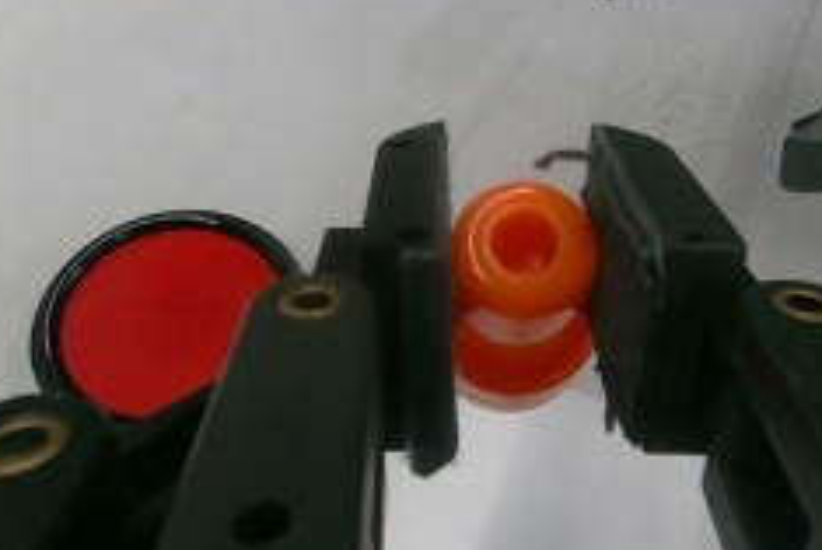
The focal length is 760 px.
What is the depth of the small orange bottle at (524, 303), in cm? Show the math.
Real size ≈ 3.4 cm
Endpoints: (524, 183), (524, 408)
Size in pixels = 408 − 183 = 225 px
Distance from the camera = focal length × real size / size in pixels = 760 × 3.4 / 225 = 11.5 cm
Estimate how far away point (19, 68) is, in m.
0.249
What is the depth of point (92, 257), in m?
0.199
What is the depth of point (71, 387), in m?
0.180
